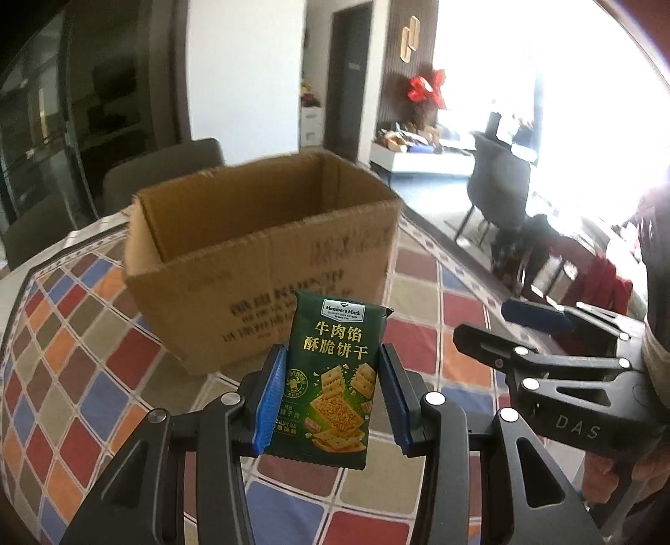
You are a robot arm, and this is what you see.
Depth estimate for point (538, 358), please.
Approximately 8.6 cm.
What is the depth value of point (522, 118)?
Approximately 245.4 cm.
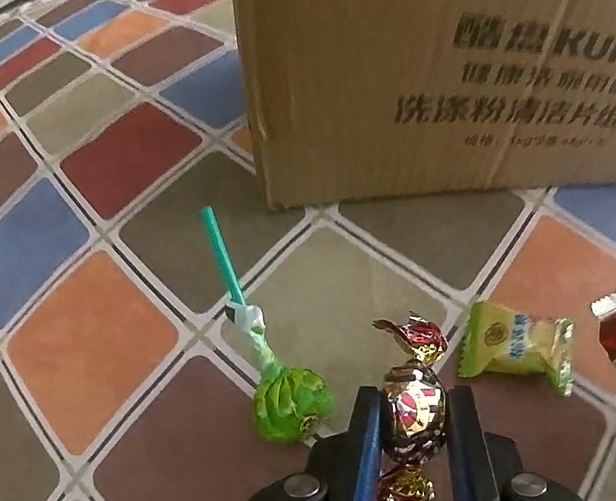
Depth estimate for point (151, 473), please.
Approximately 14.0 cm.
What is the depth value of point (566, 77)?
Approximately 14.0 cm.
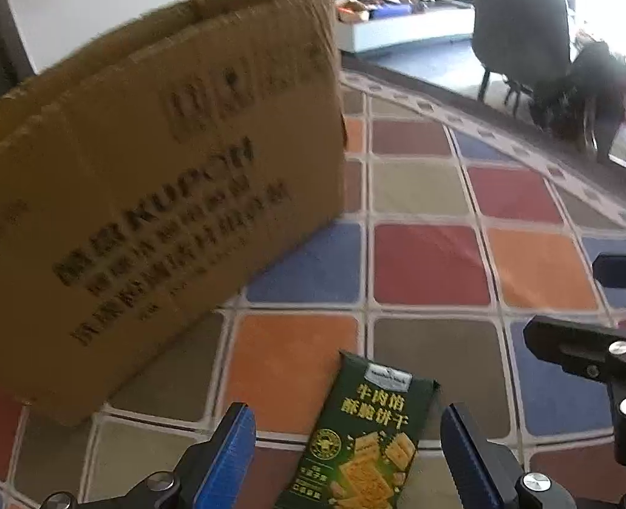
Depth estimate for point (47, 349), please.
Approximately 13.7 cm.
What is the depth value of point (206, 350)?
Approximately 19.9 cm.
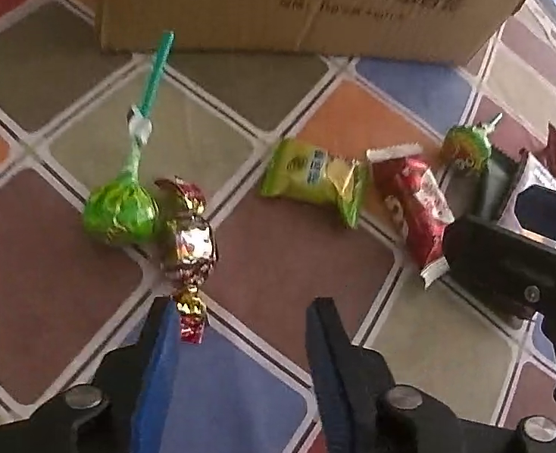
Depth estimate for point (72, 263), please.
Approximately 15.6 cm.
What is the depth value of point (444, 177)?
Approximately 22.8 cm.
